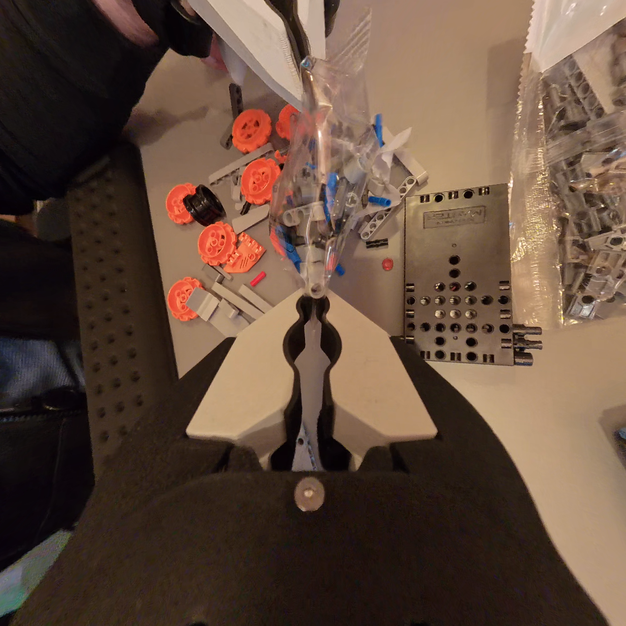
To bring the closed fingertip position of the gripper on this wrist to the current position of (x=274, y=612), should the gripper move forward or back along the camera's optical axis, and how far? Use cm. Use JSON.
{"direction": "back", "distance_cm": 11.5}

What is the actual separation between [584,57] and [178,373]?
0.35 m

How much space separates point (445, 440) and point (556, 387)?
0.14m

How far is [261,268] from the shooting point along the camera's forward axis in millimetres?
229

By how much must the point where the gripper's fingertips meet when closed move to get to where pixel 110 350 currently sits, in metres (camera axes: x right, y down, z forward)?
(-0.193, 0.050, 0.097)

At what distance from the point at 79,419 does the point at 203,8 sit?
1.095ft

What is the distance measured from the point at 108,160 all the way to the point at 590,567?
49.9 cm

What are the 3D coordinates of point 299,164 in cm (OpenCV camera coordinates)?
(-0.6, -6.0, 10.6)

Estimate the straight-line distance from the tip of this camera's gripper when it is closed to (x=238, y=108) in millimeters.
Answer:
207

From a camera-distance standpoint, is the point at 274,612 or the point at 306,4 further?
the point at 306,4

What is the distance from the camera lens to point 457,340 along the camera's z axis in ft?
0.50

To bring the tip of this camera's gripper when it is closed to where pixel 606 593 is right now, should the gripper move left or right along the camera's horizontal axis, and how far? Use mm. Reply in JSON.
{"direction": "right", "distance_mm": 152}

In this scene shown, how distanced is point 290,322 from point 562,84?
21.1 cm

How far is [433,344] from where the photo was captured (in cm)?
15.6

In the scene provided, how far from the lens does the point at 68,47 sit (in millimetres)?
201

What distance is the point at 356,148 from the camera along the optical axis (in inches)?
4.09

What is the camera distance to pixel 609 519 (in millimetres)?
139

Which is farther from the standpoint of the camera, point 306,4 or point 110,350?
point 110,350

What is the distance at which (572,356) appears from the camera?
152mm

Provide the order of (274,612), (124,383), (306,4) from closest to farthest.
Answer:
(274,612) → (306,4) → (124,383)

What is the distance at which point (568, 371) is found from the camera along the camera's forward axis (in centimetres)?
15.2

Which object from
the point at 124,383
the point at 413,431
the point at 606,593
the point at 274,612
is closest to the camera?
the point at 274,612

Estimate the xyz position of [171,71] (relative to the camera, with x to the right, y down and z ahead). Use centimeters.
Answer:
(-16.1, -27.4, 29.9)

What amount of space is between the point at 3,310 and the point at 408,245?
35.1 centimetres

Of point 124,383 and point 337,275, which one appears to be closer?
point 337,275

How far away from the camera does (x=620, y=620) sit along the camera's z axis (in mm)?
134

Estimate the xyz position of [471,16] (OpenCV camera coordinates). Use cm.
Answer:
(11.8, -22.0, 19.5)
